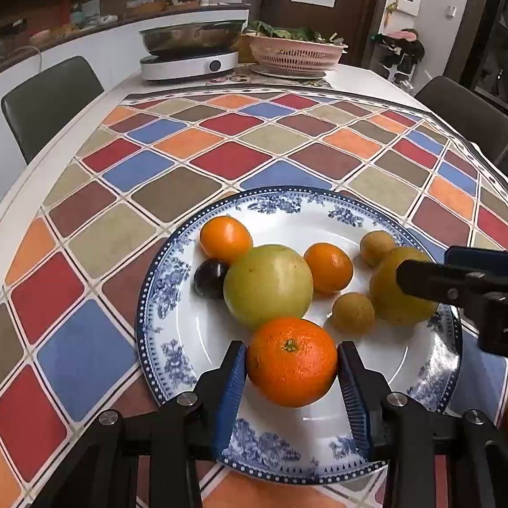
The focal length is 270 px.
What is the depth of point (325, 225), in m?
0.220
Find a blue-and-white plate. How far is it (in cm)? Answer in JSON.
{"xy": [162, 288], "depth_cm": 16.1}
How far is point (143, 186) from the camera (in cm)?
23.4
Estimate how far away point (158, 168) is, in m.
0.254
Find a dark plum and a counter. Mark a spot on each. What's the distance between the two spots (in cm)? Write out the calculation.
Dark plum: pixel (209, 278), depth: about 16.0 cm
Counter: pixel (86, 244), depth: about 18.6 cm
Difference in the image plane: about 13.1 cm
Depth difference = 18.6 - 16.0 = 2.6 cm
Total distance = sqrt(difference in the image plane^2 + depth difference^2) = sqrt(13.1^2 + 2.6^2) = 13.4 cm
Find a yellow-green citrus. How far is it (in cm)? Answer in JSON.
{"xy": [388, 300], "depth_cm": 15.8}
